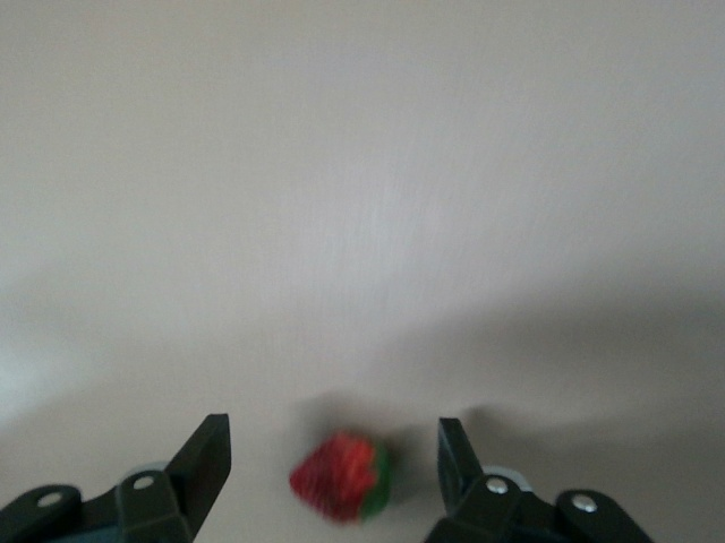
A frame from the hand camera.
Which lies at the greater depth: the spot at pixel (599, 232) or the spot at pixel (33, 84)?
The spot at pixel (33, 84)
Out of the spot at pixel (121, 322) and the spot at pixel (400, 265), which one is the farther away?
The spot at pixel (121, 322)
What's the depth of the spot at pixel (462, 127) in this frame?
166 mm
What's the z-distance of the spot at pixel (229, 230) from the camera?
199 mm
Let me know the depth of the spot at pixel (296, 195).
189 mm
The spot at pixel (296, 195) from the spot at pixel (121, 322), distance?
115 mm
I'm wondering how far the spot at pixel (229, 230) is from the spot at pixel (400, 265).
82 mm
